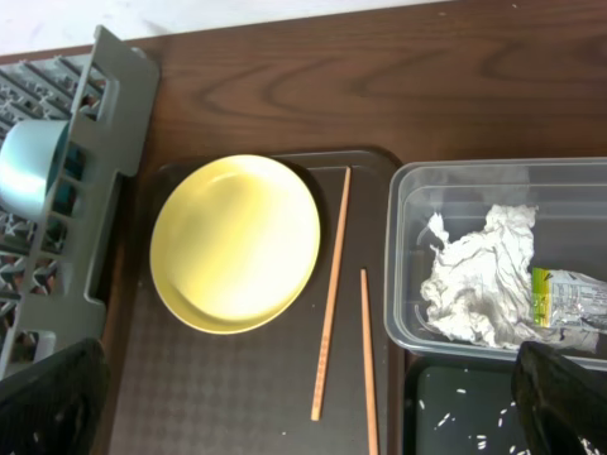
(1) What's the depth of the surface at column 190, row 25 in this frame? Give it in cm.
Solution: 53.9
(2) What's the depth of the surface at column 234, row 397 in this frame? Give it in cm.
Solution: 38.5
(3) What's the depth of the surface at column 396, row 223 in this frame? Give it in cm.
Solution: 28.5
(4) What's the depth of the surface at column 152, row 29 in this frame? Give it in cm.
Solution: 55.3
(5) What's the depth of the surface at column 215, row 164 in this frame? Give it in cm.
Solution: 45.1
(6) What's the depth of the surface at column 89, row 178 in this frame? Give it in cm.
Solution: 43.7
(7) Tell me how far into the scene the surface at column 249, row 84 sits, measured from the camera. Give it in cm.
Solution: 49.2
